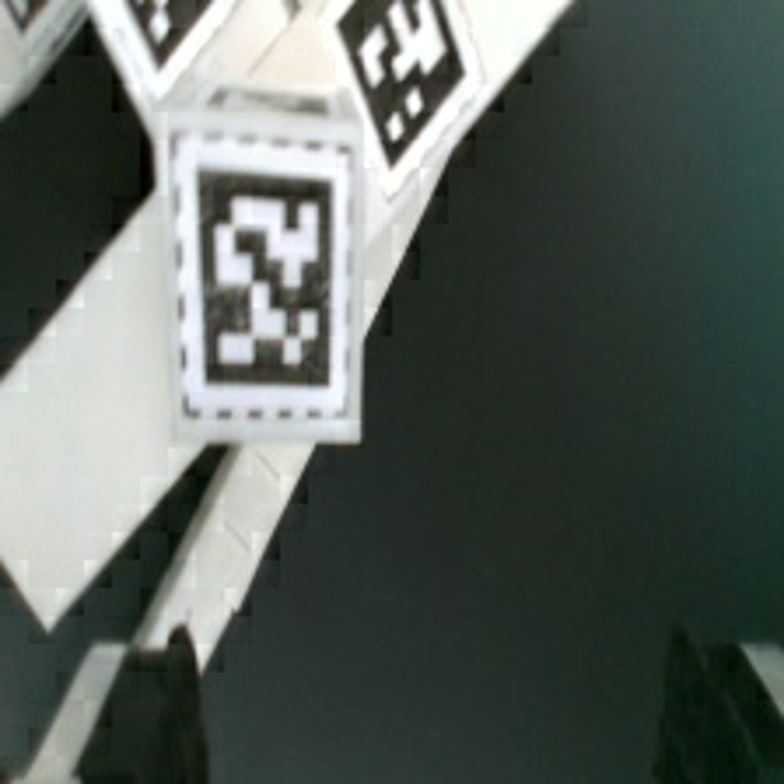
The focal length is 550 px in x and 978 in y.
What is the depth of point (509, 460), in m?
0.248
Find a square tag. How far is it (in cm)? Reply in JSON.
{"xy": [267, 330], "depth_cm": 9.0}
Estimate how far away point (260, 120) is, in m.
0.083
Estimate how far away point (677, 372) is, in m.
0.250
